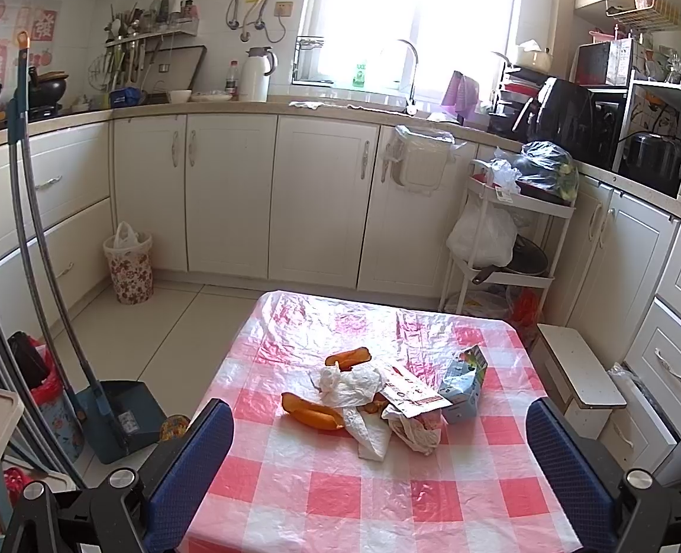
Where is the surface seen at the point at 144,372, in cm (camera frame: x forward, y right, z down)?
(104.4, -65.4, 30.3)

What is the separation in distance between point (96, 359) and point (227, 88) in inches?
54.15

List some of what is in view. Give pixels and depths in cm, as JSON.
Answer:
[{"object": "flat printed packet", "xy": [416, 393], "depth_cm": 43.9}, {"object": "worktop", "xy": [381, 511], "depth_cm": 31.7}, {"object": "blue-green carton", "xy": [462, 385], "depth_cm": 43.8}, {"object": "blue dustpan", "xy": [123, 414], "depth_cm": 84.8}, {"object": "floral waste bin", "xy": [129, 267], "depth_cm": 130.4}]

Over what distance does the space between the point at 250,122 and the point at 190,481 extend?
1.36m

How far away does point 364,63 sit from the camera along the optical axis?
1.63 m

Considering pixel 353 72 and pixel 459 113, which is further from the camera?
pixel 353 72

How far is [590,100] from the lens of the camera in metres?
1.07

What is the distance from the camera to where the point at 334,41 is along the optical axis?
1.62 m

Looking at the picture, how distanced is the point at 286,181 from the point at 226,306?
55.6 cm

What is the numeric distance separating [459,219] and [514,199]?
22.9cm

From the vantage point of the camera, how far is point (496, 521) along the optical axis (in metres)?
0.30

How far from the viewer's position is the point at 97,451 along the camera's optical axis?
693 millimetres

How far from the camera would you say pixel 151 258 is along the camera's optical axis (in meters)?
1.50

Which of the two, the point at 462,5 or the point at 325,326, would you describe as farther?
the point at 462,5

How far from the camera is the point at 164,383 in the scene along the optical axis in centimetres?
102.5

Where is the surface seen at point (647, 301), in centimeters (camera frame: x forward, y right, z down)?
(72.6, 82.7, 5.6)

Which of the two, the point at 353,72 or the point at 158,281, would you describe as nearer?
the point at 158,281

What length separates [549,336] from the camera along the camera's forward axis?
973 mm
